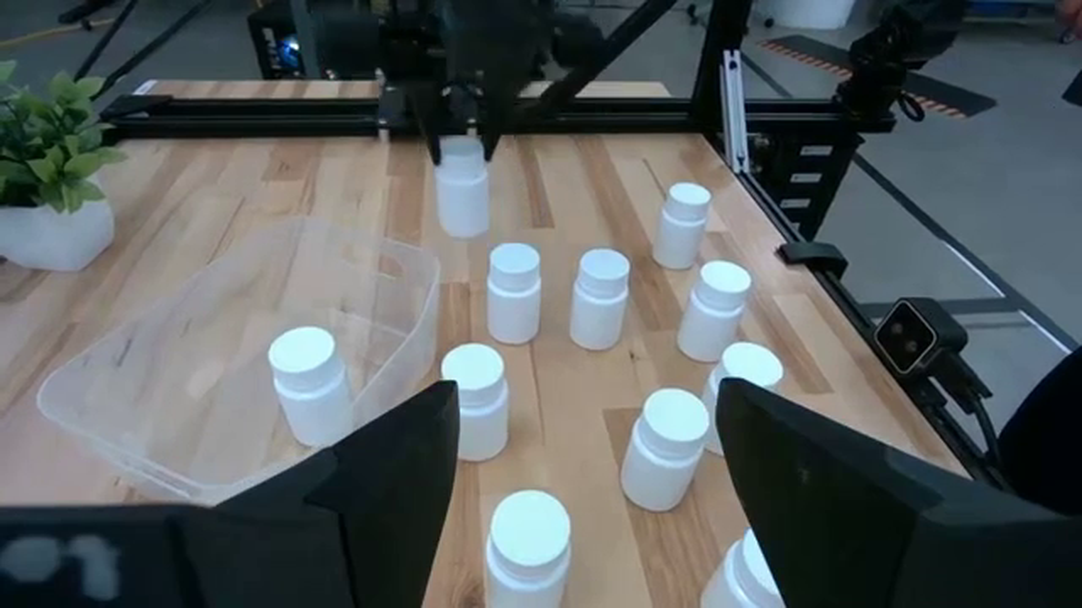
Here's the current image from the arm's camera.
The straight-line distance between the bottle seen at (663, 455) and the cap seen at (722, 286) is fourteen centimetres.
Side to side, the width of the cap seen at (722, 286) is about three centimetres.
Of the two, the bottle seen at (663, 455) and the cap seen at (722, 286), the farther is the cap.
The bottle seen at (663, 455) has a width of four centimetres.
